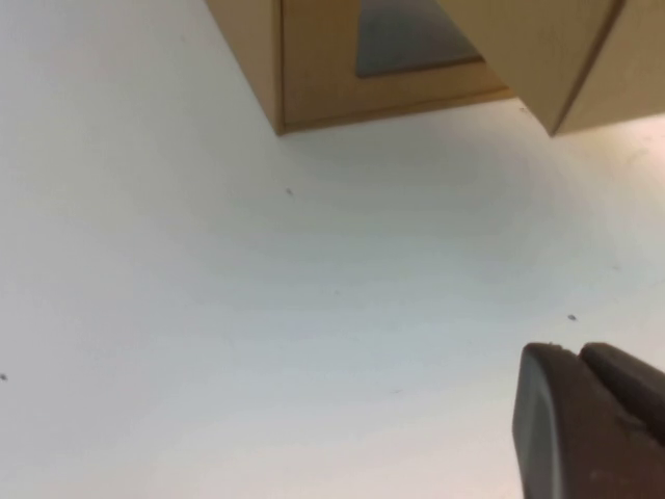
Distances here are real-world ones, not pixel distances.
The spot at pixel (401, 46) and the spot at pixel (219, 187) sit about 147 mm from each other.
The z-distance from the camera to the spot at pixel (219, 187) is 358 mm.
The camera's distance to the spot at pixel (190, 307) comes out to 290 mm.
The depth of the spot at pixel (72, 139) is 392 mm.
